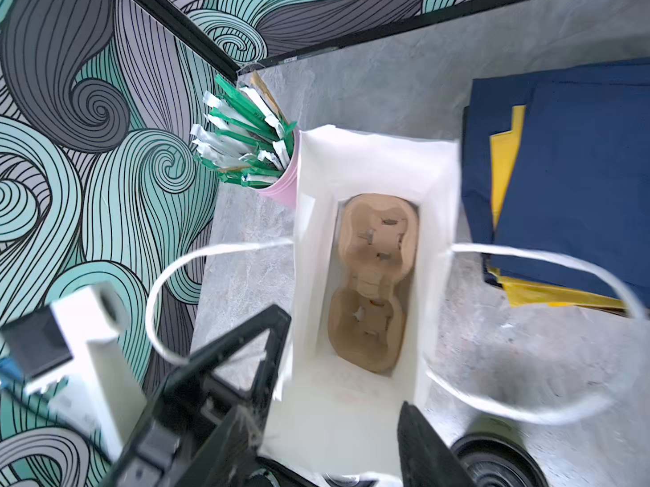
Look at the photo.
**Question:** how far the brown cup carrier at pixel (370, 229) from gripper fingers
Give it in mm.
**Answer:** 266 mm

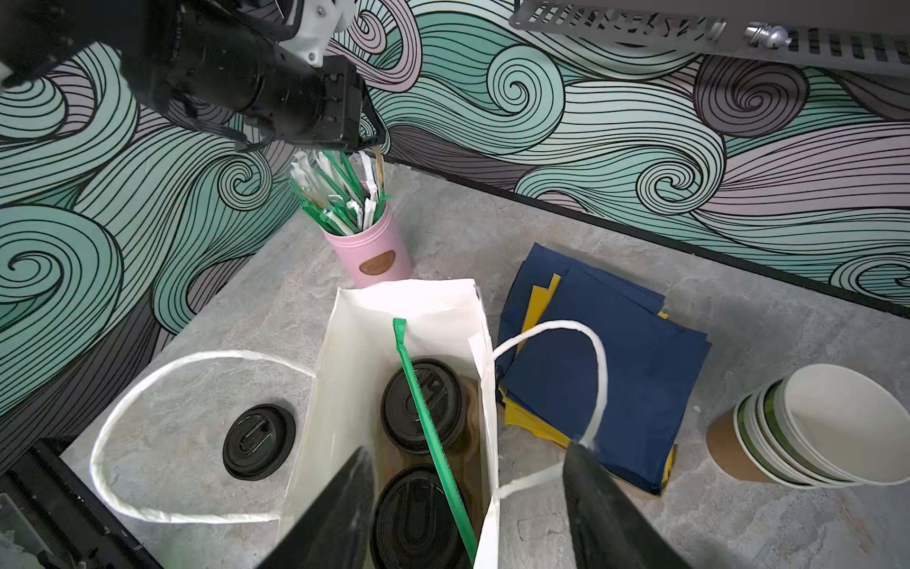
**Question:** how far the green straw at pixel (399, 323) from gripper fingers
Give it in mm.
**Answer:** 205 mm

